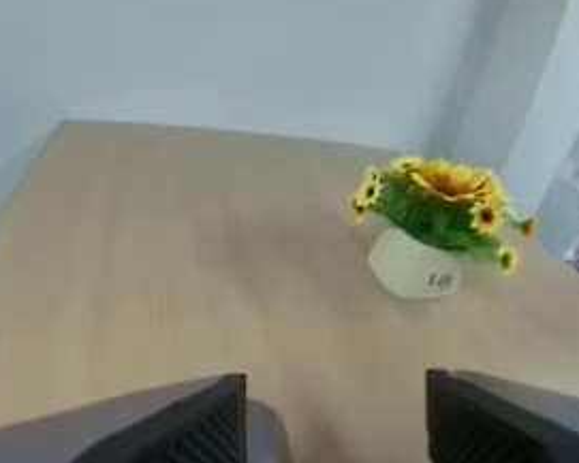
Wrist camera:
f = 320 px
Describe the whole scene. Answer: A light wood-coloured tabletop stands against a pale wall. A small white pot of yellow flowers with green leaves sits toward the right side of it. Two dark, ridged gripper fingers reach in from the bottom of the view.
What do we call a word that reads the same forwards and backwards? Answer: A palindrome
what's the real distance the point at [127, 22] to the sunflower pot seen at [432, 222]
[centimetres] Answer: About 74.1 cm.
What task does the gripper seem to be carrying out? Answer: It seems to be approaching the small potted flowers on the table, perhaps to pick them up.
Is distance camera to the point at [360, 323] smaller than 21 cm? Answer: No.
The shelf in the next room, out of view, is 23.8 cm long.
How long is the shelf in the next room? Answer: 23.8 cm
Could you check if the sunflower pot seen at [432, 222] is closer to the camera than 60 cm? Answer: Yes.
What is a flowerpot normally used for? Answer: It is normally used to hold and display plants or flowers.
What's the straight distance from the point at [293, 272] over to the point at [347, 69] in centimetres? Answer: About 72.3 cm.
